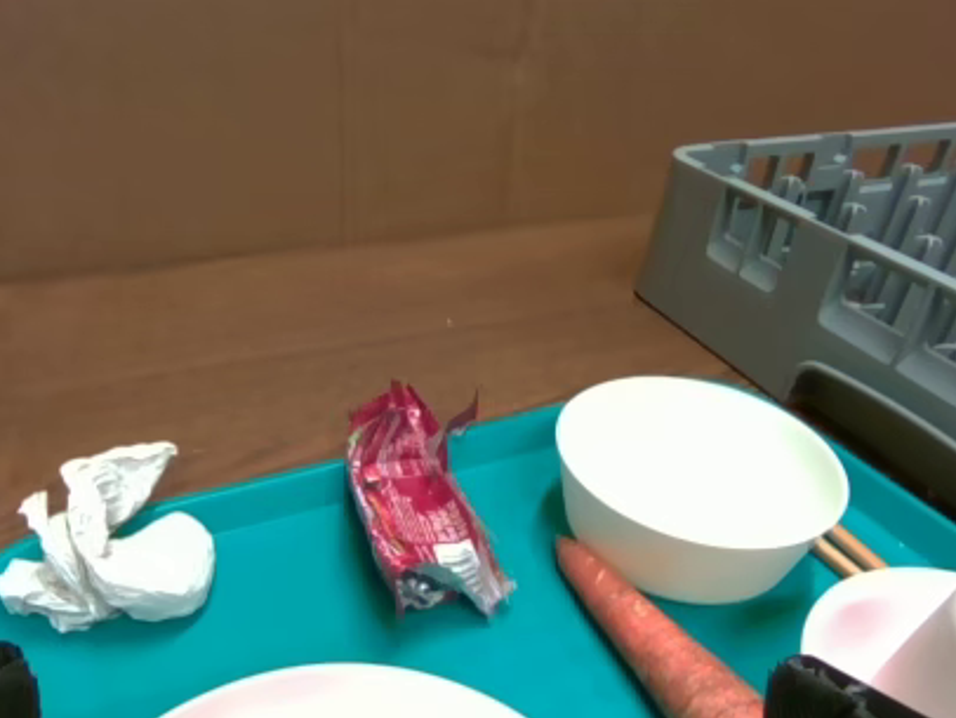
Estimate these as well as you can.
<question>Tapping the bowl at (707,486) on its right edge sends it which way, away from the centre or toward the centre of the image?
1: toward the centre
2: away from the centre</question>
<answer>1</answer>
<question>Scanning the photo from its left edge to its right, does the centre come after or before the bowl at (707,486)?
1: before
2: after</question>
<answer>1</answer>
